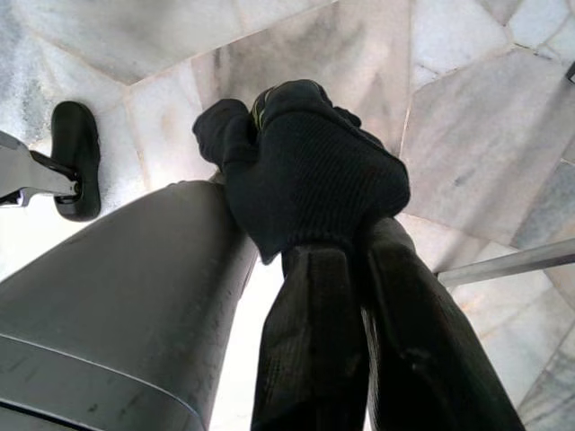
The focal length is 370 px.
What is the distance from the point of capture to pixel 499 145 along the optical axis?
61.2 cm

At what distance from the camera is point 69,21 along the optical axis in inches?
21.41

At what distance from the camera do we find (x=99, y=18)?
1.786ft

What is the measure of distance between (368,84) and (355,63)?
40mm

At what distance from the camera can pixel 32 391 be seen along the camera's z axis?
3.42 inches

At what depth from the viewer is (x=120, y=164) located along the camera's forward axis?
593 mm

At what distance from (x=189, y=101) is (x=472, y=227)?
52.3 cm

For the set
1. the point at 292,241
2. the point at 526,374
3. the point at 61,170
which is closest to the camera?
the point at 292,241

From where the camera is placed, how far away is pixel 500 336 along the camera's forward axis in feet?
2.225

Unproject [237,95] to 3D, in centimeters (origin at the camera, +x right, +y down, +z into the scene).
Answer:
(-8.0, -18.2, 57.8)

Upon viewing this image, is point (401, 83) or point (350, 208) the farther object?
point (401, 83)

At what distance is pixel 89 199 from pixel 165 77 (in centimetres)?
23.1

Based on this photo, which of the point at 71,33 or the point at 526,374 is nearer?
the point at 71,33

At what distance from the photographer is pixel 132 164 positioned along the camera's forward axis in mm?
594

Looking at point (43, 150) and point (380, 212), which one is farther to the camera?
point (43, 150)

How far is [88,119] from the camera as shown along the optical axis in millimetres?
568

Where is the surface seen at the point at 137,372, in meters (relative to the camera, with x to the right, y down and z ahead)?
(-0.038, 0.041, 0.092)

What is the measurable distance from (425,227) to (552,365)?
0.375m

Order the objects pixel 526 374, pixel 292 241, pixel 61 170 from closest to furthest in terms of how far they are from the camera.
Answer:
pixel 292 241 → pixel 61 170 → pixel 526 374

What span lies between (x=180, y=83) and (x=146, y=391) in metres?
0.554

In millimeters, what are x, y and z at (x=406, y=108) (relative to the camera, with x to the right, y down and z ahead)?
(192, -167, 593)

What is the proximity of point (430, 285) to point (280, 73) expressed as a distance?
561mm

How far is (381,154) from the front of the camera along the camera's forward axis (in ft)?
0.314
